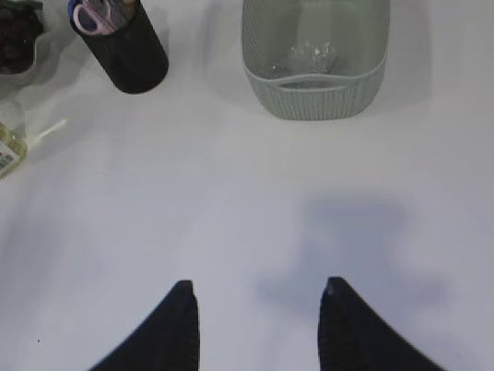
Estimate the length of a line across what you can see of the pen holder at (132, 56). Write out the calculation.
True span ≈ 7.6 cm
Opposite edges: (97, 60), (156, 33)
Apparent span = √((156 − 97)² + (60 − 33)²) = 65 px
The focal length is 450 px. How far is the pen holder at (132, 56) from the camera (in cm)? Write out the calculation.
Distance from the camera = focal length × true span / apparent span = 450 × 7.6 / 65 = 52.6 cm
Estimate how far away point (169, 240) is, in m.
0.501
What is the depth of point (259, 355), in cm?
43.9
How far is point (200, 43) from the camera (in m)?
0.605
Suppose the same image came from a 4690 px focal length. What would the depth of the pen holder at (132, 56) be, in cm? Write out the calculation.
Distance from the camera = focal length × true span / apparent span = 4690 × 7.6 / 65 = 548.4 cm
